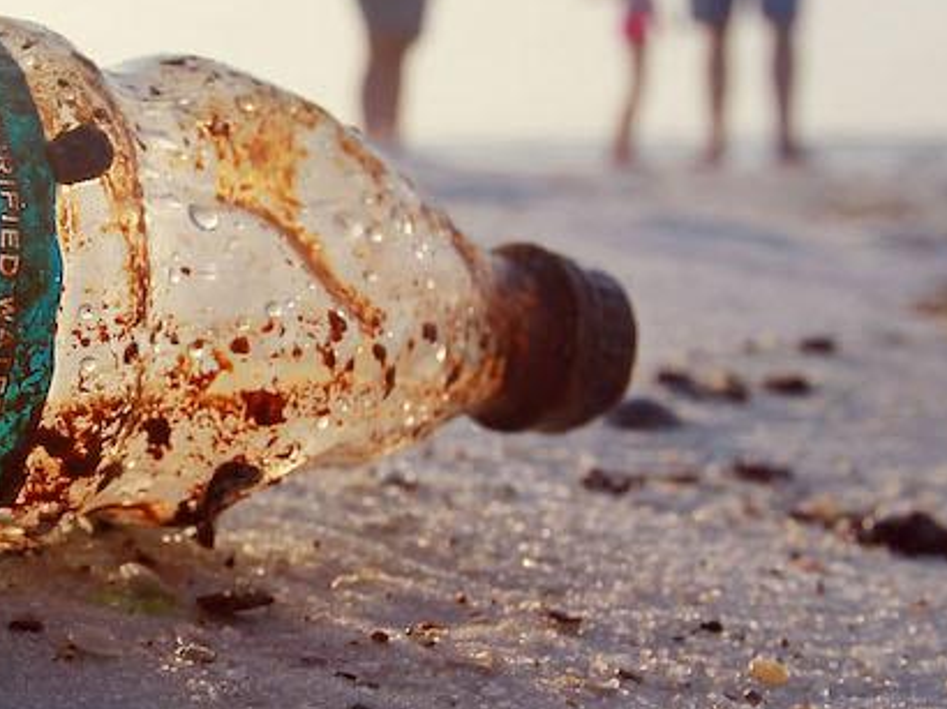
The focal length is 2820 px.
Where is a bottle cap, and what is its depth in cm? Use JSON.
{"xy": [560, 342], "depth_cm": 45.4}
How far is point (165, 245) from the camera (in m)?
0.417
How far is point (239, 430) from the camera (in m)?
0.425
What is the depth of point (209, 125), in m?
0.435
